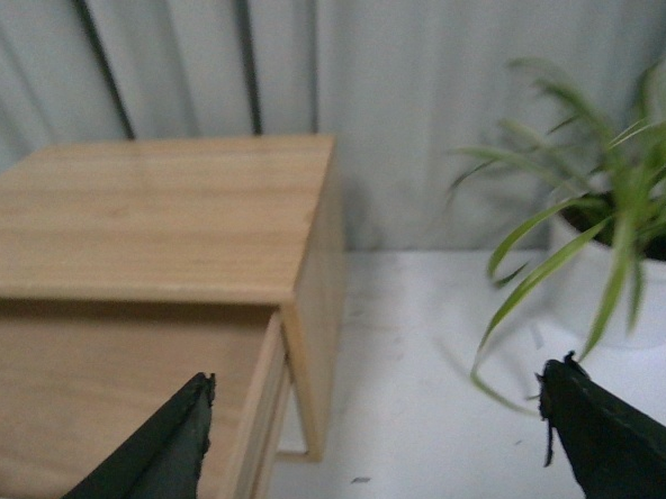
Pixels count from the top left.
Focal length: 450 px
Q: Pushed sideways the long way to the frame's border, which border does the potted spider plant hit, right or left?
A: left
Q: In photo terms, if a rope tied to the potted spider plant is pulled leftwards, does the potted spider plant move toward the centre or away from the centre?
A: toward the centre
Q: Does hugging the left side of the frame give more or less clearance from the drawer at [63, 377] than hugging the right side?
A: less
